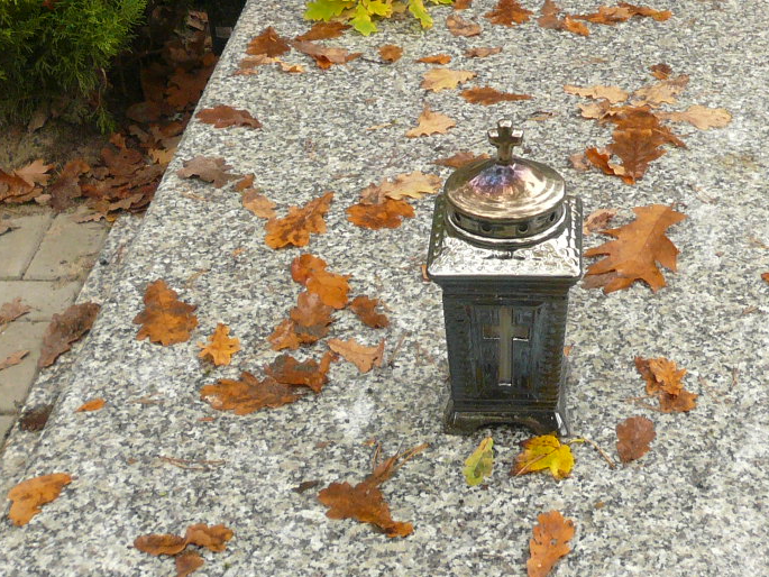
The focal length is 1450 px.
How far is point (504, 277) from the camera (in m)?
1.383
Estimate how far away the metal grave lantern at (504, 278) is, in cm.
145.6
